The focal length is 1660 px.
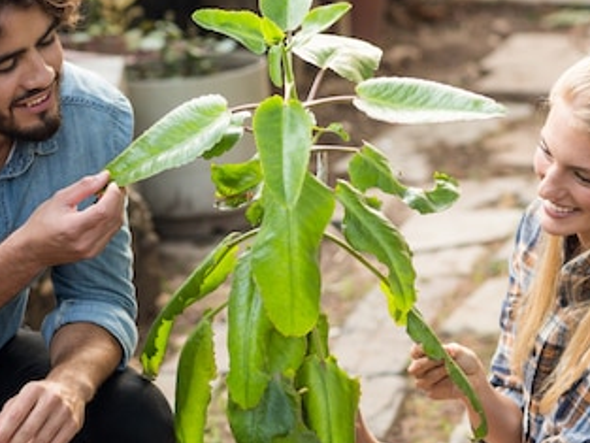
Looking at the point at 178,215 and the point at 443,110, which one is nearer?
the point at 443,110

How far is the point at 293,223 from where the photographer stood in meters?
1.99

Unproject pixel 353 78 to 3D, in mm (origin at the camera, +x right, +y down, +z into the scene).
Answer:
(75, -184, 2144)

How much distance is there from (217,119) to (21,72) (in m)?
0.46

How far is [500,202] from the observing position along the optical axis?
17.6 ft

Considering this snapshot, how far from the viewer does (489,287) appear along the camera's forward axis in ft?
15.3

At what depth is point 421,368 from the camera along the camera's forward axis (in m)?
2.38

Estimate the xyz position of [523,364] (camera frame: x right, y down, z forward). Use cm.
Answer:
(35, 22, 257)

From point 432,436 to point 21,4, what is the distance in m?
1.81

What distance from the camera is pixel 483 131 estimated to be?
240 inches

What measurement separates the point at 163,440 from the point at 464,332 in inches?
74.0

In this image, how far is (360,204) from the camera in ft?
6.97

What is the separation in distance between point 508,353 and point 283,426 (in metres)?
0.63

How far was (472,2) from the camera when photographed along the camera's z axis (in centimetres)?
781

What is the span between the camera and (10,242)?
2346 millimetres

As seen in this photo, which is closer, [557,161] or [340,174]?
[557,161]

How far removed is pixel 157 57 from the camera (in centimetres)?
512

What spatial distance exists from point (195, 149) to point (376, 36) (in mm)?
5083

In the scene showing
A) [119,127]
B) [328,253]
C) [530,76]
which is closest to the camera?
[119,127]

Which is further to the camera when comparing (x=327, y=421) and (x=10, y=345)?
(x=10, y=345)

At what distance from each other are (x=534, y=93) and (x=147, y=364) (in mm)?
4230

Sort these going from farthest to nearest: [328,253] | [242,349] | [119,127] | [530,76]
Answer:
[530,76] > [328,253] > [119,127] > [242,349]

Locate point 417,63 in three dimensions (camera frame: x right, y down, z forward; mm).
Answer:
(504, -652, 6885)
